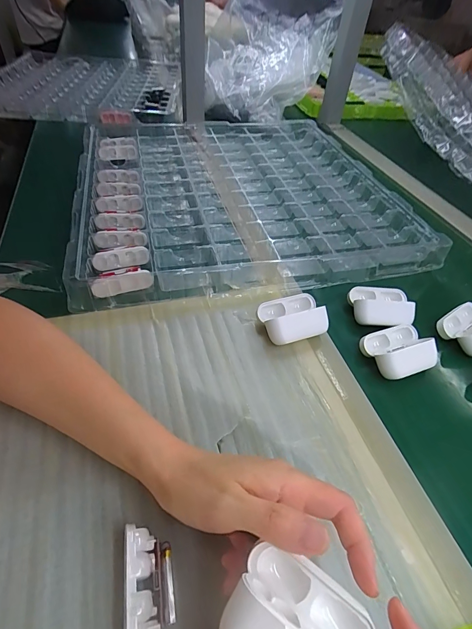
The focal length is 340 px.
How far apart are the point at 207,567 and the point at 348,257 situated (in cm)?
36.6

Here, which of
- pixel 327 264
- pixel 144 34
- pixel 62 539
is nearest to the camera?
pixel 62 539

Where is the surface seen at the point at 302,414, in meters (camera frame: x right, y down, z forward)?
(0.056, 0.084, 0.285)

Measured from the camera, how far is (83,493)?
23.3cm

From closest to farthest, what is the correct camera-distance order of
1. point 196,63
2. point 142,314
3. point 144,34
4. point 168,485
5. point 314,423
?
point 168,485 → point 314,423 → point 142,314 → point 196,63 → point 144,34

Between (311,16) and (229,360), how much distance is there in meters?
0.947

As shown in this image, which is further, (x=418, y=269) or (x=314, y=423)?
(x=418, y=269)

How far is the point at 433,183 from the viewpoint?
92.2 centimetres

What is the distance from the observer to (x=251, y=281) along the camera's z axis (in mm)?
404

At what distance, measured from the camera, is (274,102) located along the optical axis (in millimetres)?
760

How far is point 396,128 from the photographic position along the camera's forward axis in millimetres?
922

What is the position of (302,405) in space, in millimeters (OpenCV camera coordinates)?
(58, 79, 292)

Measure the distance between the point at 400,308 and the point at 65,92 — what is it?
34.17 inches

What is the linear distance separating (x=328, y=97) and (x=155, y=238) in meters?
0.659

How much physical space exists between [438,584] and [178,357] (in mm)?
246

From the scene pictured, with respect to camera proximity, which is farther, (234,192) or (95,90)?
(95,90)

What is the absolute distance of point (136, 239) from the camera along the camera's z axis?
42.4 centimetres

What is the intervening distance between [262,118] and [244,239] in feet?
1.417

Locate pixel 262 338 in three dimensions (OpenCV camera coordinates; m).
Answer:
(0.027, 0.024, 0.348)

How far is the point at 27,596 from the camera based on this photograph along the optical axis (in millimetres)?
197

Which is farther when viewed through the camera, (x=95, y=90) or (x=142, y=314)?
(x=95, y=90)

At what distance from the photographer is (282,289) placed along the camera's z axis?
39.2 centimetres

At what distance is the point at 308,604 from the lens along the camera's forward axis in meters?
0.162
